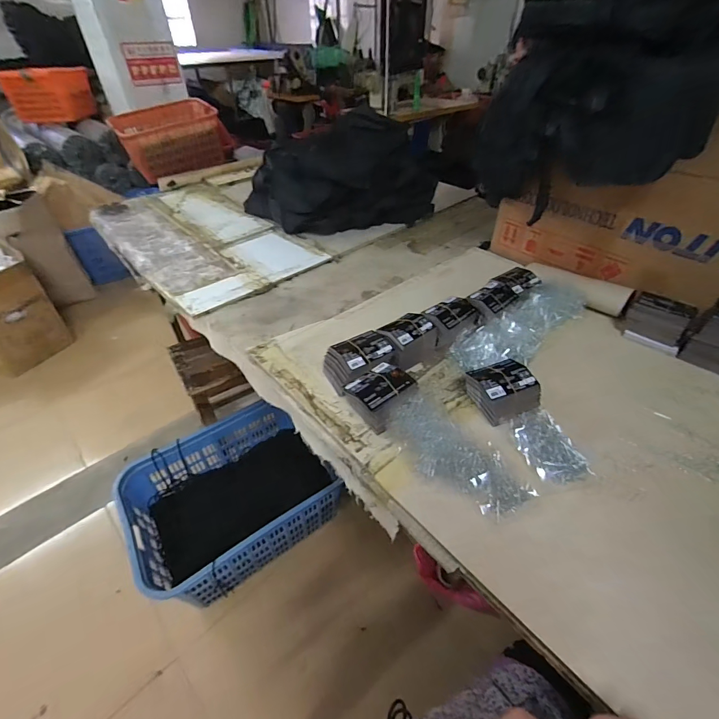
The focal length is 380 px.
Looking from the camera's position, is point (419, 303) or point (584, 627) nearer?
point (584, 627)

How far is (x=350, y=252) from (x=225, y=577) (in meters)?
0.951

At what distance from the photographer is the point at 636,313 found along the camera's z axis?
0.749 meters

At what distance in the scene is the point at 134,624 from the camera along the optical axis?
1.005m

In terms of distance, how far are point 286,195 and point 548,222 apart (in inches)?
30.14

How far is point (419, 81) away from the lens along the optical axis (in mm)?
2354

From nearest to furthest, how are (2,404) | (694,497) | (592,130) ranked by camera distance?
(694,497), (592,130), (2,404)

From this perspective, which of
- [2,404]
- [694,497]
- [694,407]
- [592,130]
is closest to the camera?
[694,497]

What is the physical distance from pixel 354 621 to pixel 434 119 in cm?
276.0

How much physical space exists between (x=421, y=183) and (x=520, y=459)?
988 mm

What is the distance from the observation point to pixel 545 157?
83.5 centimetres

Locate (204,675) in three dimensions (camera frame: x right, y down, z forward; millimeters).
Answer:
(-390, 795, 947)

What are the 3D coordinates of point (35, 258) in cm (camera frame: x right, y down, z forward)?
(-155.9, -48.8, 181.1)

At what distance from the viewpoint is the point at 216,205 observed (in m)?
1.388

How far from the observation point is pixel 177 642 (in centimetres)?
100.1

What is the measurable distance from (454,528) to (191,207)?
1381mm

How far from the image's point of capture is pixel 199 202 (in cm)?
140.0

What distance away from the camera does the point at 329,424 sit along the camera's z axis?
66.1 centimetres

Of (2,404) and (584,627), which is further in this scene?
(2,404)

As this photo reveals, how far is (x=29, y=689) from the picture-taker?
0.893m

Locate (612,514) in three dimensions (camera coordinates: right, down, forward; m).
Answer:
(0.363, 0.222, 0.540)

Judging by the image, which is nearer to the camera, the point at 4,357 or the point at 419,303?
the point at 419,303

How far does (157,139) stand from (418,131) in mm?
1585
